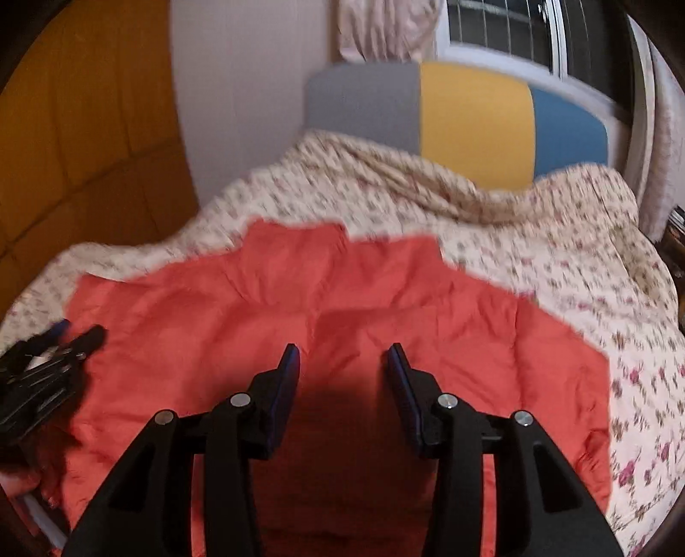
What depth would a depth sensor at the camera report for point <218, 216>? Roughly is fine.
Approx. 487 millimeters.
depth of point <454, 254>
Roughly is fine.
Approx. 386 millimeters.
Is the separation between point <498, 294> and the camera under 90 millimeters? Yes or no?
No.
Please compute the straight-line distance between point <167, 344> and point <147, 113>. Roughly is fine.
Approx. 1496 millimeters.
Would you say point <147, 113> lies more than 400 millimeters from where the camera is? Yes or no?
Yes.
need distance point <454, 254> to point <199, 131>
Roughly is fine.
Approx. 1495 millimeters.
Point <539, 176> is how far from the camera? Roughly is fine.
Approx. 601 millimeters.
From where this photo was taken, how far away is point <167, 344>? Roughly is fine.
Approx. 153 millimeters.
